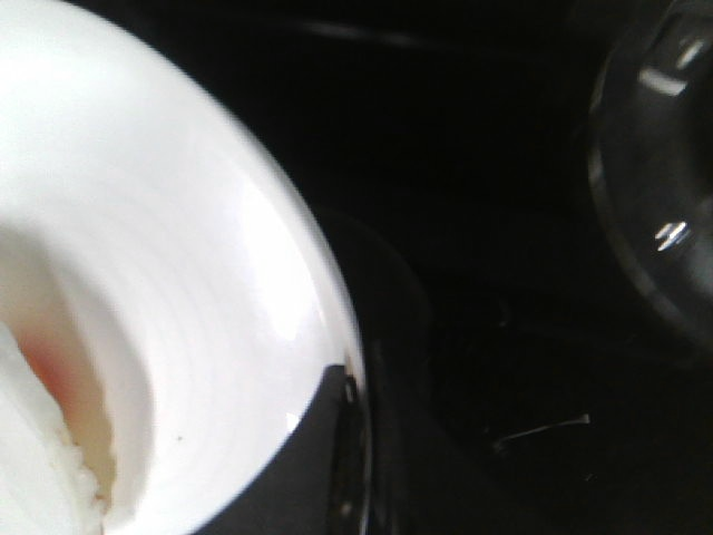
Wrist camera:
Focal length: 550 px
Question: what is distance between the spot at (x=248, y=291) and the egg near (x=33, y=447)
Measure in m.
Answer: 0.071 metres

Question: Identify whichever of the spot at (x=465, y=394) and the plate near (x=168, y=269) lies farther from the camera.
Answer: the spot at (x=465, y=394)

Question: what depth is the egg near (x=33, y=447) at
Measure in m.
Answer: 0.141 metres

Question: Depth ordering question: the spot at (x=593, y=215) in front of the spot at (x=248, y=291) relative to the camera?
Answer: no

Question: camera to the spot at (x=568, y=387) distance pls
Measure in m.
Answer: 0.209 metres

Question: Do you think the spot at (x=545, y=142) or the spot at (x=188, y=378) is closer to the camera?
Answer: the spot at (x=188, y=378)

